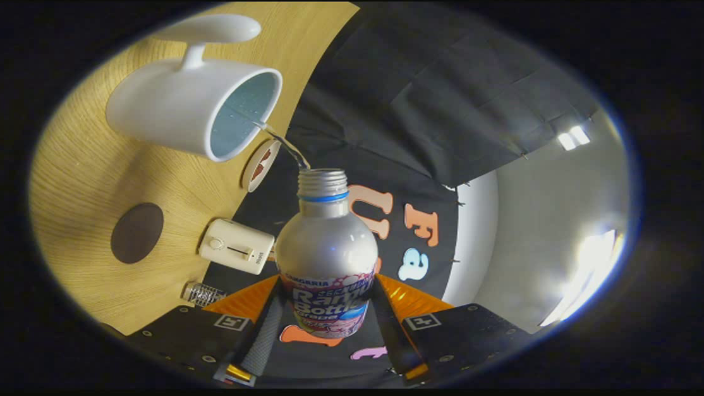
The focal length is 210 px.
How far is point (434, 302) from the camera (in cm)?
9.3
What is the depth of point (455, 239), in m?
1.110
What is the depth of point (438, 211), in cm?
112.0
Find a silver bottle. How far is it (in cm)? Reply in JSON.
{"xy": [327, 251], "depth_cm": 10.4}
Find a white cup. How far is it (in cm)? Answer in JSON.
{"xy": [183, 104], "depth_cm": 5.3}
